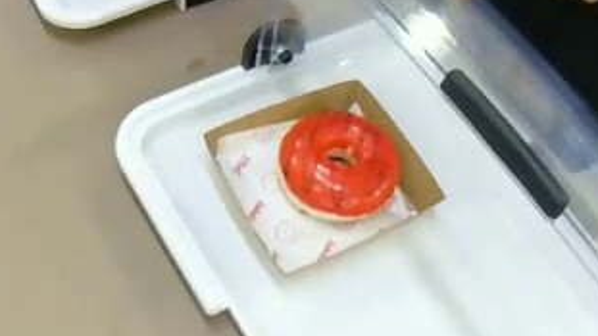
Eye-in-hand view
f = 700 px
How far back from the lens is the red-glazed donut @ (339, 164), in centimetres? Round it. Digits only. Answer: 52
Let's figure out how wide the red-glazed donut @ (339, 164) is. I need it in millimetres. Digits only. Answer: 90
